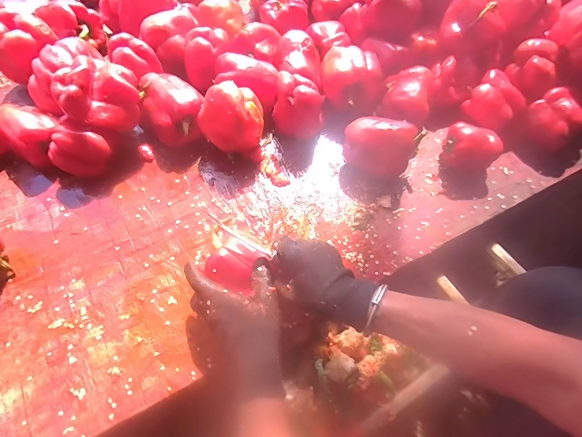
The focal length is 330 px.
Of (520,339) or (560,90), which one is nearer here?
(520,339)

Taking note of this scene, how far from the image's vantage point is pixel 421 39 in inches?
23.16

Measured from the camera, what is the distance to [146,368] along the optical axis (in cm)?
41.3

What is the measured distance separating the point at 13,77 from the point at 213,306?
598mm

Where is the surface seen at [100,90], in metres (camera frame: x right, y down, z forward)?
(-0.276, -0.185, 0.484)

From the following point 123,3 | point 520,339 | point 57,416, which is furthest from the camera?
point 123,3

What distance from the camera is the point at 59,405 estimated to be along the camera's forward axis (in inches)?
15.44

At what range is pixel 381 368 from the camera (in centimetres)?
45.1

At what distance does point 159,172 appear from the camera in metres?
0.537

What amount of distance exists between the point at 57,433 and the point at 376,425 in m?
0.376

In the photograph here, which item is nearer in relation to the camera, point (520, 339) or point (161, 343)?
point (520, 339)

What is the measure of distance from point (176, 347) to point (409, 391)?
12.11 inches

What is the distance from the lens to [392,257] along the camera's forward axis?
1.573 ft

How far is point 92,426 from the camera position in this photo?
1.262ft

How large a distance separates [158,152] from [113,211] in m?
0.117

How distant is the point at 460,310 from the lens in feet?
1.066

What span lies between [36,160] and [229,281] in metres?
0.378

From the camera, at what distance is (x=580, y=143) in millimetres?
584

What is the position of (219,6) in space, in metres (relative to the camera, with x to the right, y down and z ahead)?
(-0.127, -0.377, 0.596)

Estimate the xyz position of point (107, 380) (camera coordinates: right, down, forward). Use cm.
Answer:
(-22.2, 19.6, 40.5)

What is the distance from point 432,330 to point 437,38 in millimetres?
505

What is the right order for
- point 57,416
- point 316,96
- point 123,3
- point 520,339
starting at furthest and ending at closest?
1. point 123,3
2. point 316,96
3. point 57,416
4. point 520,339

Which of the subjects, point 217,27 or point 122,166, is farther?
point 217,27
